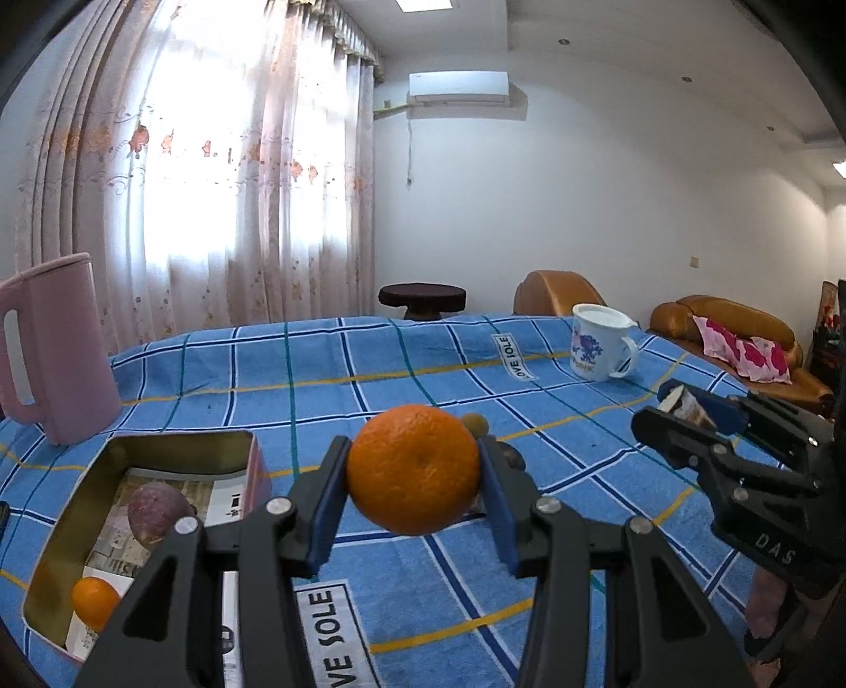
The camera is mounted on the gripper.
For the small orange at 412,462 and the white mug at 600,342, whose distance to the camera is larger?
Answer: The white mug.
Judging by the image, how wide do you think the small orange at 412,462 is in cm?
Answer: 4.3 centimetres.
